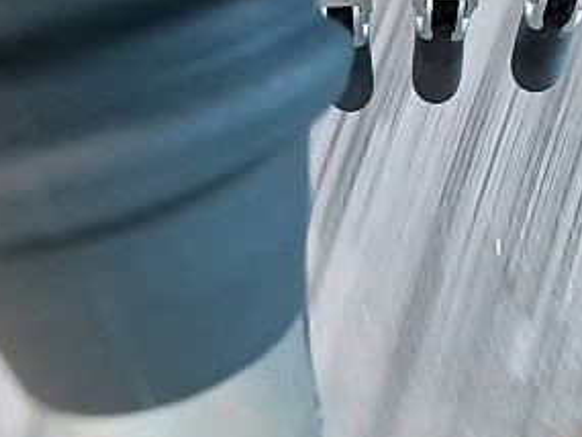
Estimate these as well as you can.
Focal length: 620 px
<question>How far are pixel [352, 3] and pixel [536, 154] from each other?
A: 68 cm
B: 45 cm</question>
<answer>B</answer>
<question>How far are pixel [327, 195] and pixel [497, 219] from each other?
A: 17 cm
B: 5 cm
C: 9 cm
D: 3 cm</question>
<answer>A</answer>
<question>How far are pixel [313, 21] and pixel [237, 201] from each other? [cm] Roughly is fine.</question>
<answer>2 cm</answer>
